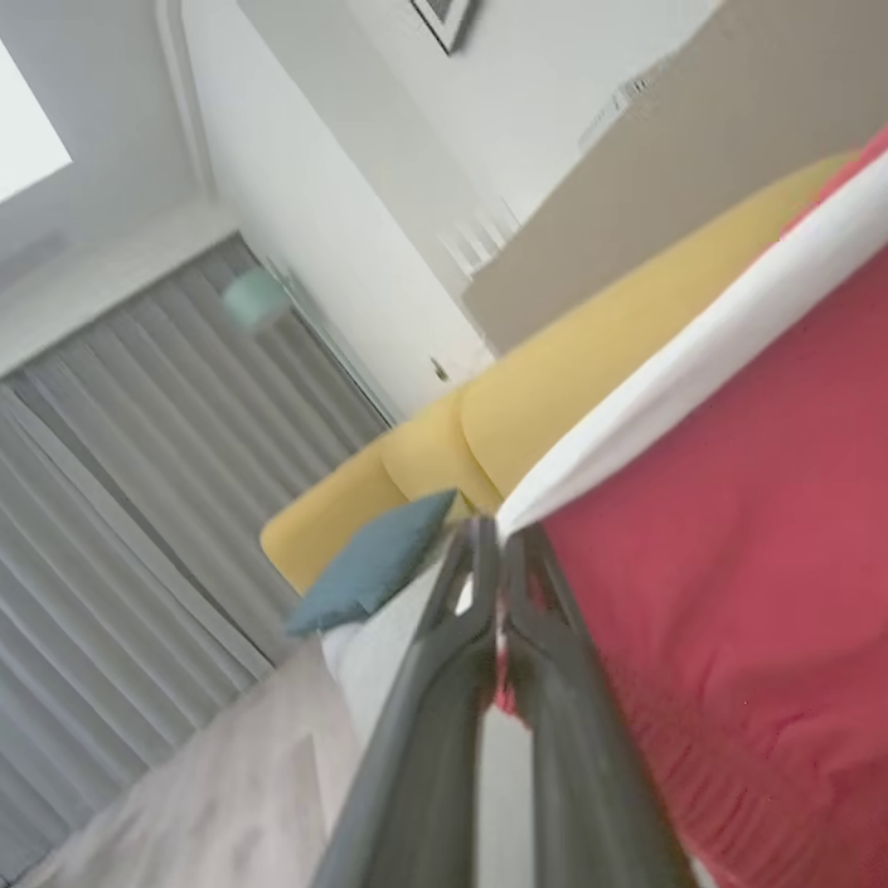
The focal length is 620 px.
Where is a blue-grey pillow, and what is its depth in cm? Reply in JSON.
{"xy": [372, 568], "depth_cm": 165.2}
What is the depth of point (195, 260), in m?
3.429
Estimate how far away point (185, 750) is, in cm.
313.2
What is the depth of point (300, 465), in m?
3.585
